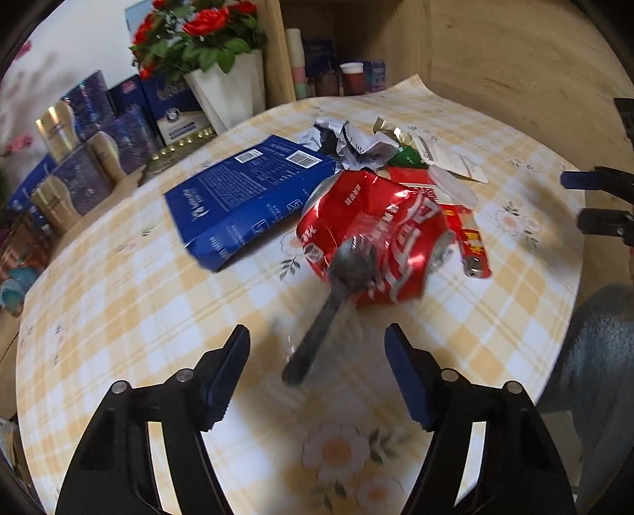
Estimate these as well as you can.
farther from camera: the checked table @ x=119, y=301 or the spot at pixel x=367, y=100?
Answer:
The spot at pixel x=367, y=100.
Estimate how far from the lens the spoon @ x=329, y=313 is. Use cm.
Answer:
14.5 cm.
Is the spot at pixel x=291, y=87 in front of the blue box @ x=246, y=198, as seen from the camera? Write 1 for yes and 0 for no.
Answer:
0
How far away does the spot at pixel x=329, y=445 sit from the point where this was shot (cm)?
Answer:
11.1 cm.
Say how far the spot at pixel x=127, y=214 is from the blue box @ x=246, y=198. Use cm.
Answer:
26.3 cm.
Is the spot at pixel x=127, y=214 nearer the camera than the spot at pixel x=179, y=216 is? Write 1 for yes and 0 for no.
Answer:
0
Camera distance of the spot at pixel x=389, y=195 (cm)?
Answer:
16.9 cm.
